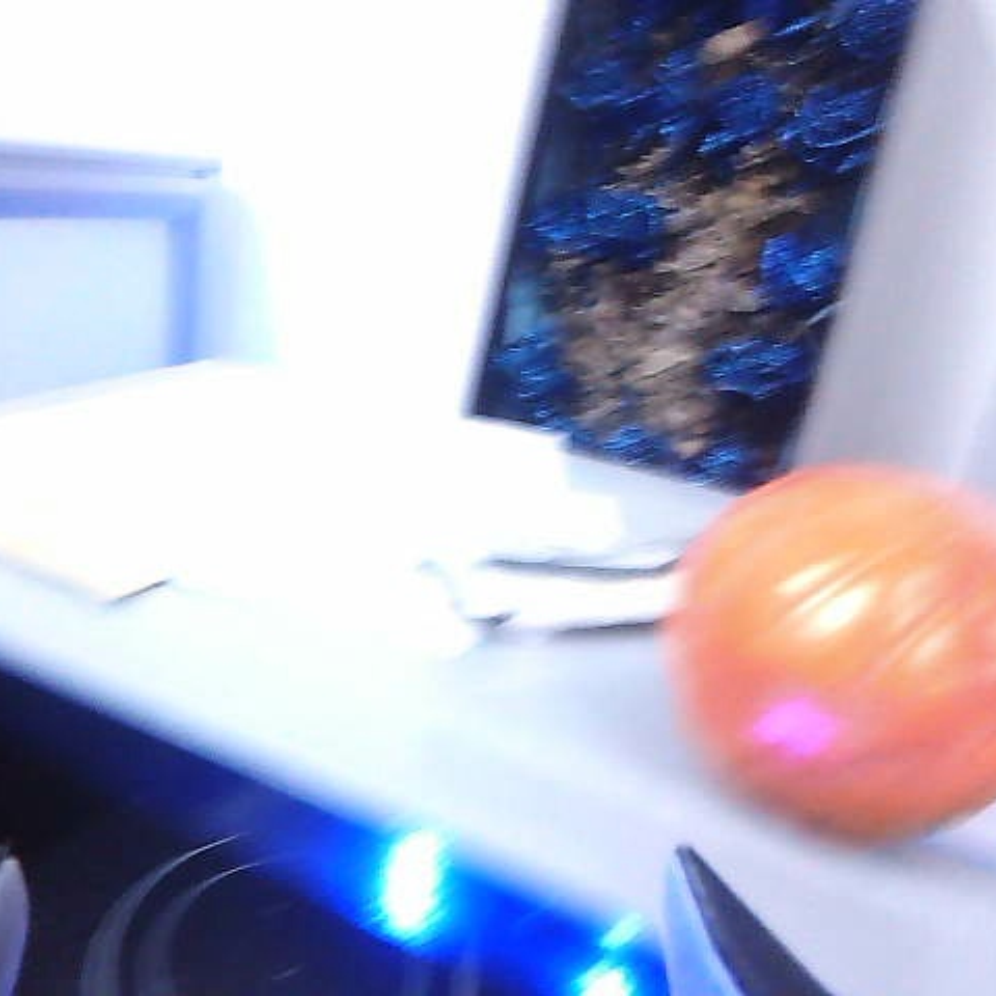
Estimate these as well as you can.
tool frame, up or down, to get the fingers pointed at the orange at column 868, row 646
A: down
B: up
A

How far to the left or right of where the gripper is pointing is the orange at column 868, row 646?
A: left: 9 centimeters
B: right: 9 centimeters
B

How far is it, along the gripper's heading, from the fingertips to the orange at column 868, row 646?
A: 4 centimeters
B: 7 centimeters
B

